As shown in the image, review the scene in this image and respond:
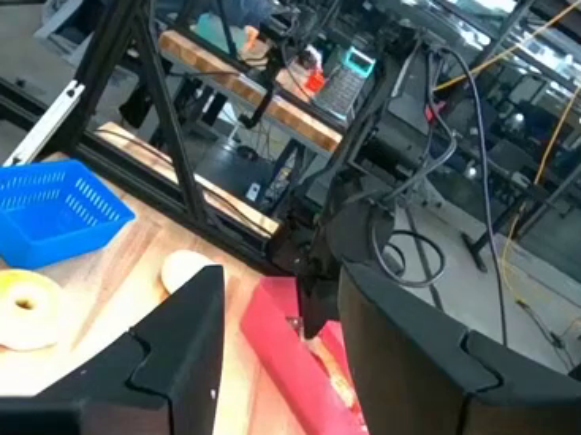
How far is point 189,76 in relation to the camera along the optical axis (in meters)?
1.795

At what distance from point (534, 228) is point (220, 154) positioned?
2.760 m

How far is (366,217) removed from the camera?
0.496 metres

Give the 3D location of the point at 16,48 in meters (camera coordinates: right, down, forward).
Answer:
(-1.629, -1.008, 2.908)

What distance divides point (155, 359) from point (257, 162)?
2869 millimetres

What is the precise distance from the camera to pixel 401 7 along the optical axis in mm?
3696

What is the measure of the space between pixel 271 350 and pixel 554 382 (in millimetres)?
551

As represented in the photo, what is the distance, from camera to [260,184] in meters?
2.689

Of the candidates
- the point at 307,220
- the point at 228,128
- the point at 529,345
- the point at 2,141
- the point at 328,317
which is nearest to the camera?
the point at 328,317

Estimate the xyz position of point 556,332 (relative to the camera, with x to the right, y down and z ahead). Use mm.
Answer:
(1922, 839, 3942)

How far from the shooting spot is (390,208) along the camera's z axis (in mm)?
496

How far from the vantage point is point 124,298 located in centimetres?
56.1

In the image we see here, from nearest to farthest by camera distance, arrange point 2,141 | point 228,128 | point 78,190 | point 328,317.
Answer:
point 328,317
point 78,190
point 2,141
point 228,128

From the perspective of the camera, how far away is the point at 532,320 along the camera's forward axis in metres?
3.943

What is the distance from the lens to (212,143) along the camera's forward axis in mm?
2827

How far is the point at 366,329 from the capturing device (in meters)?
0.094

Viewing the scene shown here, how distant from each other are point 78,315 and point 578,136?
419.9cm

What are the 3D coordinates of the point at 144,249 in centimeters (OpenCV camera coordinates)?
(-18.9, 4.1, 65.6)

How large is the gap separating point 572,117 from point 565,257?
1113 millimetres

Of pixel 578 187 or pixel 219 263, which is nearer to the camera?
pixel 219 263

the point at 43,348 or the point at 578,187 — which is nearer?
the point at 43,348

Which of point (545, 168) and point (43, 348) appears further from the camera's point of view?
point (545, 168)

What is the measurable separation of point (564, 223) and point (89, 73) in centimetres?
425.7
